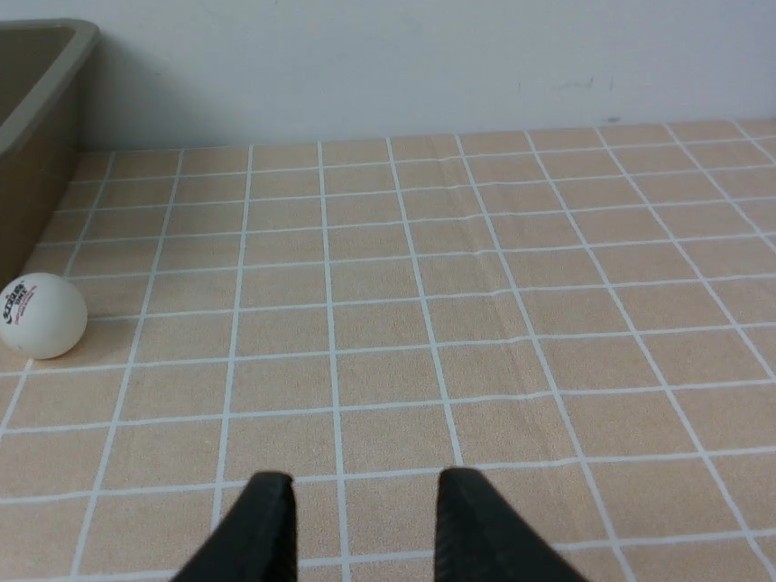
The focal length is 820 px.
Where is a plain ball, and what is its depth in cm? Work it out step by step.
Position in the image: (41, 309)
Edges: (0, 295), (81, 336)
Apparent size = sqrt((81 - 0)^2 + (336 - 295)^2) = 91 px
Actual size: about 4.0 cm
Distance from the camera = focal length * actual size / apparent size = 820 * 4.0 / 91 = 36.0 cm
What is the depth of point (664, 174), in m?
0.519
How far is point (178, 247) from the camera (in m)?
0.471
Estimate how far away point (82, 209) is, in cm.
51.3
